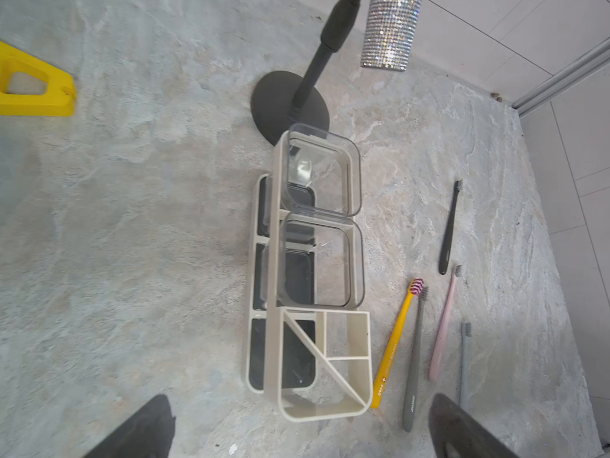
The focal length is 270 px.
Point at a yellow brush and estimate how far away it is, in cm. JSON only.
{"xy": [416, 286], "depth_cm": 38.3}
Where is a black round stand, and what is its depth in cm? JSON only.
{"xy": [273, 91], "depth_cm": 35.2}
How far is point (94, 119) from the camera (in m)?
0.271
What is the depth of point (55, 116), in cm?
25.8
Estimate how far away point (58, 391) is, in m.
0.217
